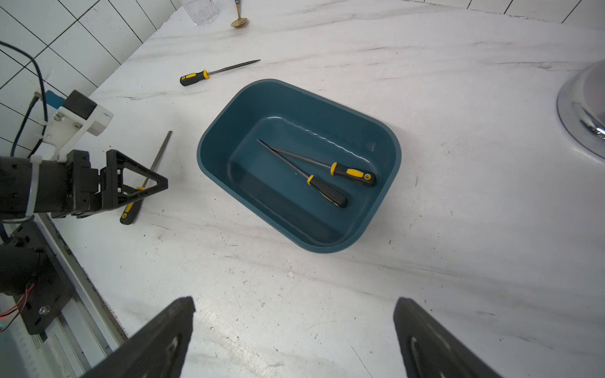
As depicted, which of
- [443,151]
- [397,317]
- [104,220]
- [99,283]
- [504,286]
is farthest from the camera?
[104,220]

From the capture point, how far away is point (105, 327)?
0.29m

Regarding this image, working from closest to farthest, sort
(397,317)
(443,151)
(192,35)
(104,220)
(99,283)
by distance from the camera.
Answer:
(397,317)
(443,151)
(99,283)
(104,220)
(192,35)

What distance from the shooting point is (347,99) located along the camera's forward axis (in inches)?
13.98

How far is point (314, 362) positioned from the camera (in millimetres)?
230

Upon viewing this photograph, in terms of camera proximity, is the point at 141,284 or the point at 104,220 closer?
the point at 141,284

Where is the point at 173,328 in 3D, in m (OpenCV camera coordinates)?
(-0.046, 0.049, 0.080)

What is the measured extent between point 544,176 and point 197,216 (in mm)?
460

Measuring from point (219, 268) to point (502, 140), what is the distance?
410mm

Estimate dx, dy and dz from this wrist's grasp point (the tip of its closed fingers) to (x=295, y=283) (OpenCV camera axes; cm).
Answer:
(0.0, 5.9, 16.8)

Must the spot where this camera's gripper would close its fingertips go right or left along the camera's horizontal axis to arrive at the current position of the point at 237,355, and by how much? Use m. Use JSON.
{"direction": "left", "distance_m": 0.067}

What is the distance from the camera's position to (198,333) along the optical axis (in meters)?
0.27

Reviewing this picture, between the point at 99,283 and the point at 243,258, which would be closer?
the point at 243,258

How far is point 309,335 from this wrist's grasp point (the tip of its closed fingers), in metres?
0.18

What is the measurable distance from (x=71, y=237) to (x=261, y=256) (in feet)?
1.15

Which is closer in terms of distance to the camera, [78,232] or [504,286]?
[504,286]

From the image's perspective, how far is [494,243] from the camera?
23.7 centimetres

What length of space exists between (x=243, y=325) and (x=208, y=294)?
6.2 centimetres

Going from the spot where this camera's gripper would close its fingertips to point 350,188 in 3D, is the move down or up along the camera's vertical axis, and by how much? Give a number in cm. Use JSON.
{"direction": "up", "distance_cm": 5.1}

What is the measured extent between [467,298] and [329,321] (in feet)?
0.49

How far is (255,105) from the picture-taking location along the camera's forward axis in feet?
1.11

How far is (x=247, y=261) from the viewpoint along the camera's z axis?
286mm

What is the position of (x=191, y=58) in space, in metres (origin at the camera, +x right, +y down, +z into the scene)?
(-0.245, -0.287, 0.498)

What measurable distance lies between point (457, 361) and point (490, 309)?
226 mm

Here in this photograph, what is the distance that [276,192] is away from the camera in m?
0.31

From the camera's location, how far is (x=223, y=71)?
0.45m

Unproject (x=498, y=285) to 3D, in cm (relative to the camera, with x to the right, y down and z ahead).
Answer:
(21.5, 9.5, 22.2)
